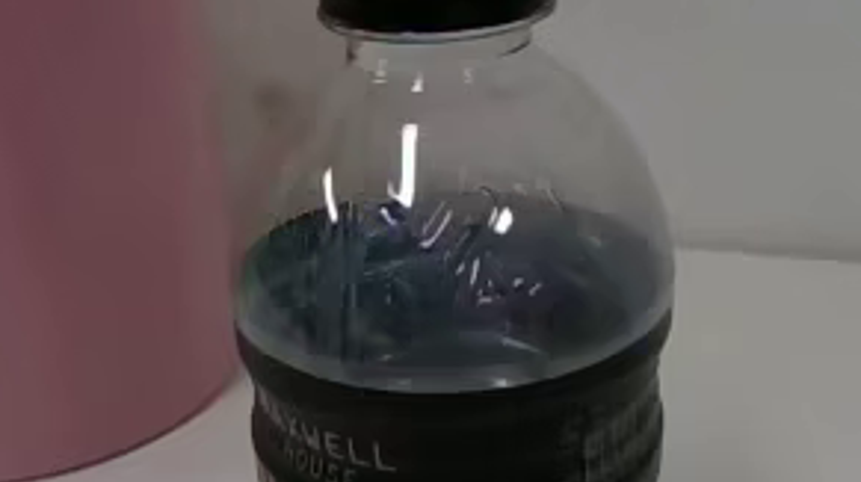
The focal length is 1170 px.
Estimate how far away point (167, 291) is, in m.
0.34
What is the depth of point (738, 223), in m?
0.45
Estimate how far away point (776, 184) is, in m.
0.44
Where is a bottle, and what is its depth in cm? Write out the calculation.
Position in the image: (454, 406)
Edges: (244, 359), (661, 359)
Size in the image = 661 - 244 = 417 px
True size: about 6.2 cm
Distance from the camera = focal length * true size / size in the image = 1170 * 6.2 / 417 = 17.4 cm
